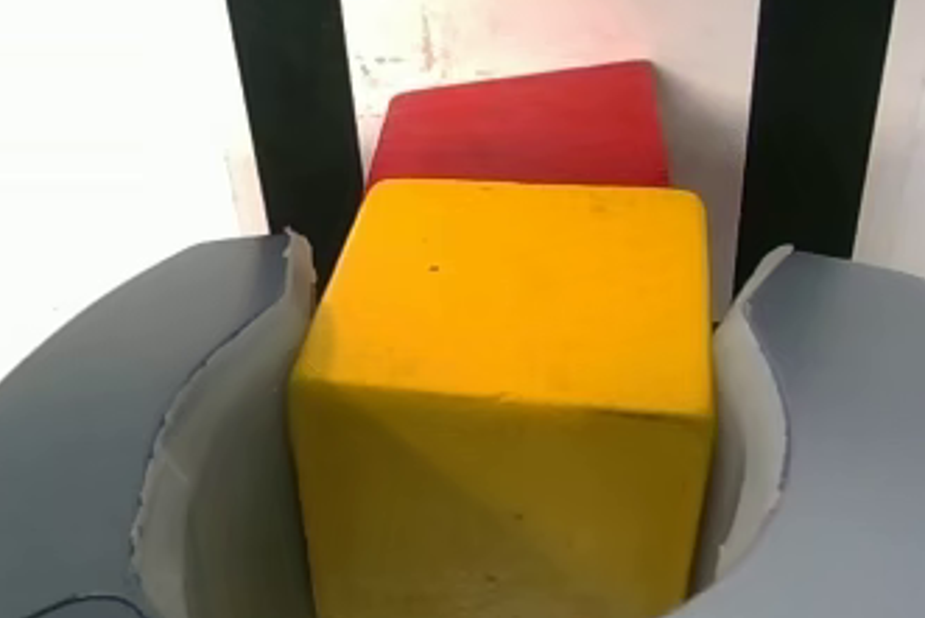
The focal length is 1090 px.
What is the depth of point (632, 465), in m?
0.098
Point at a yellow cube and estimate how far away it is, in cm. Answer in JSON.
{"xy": [504, 367], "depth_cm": 10.3}
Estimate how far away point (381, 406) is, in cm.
10.3
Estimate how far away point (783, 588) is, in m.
0.066
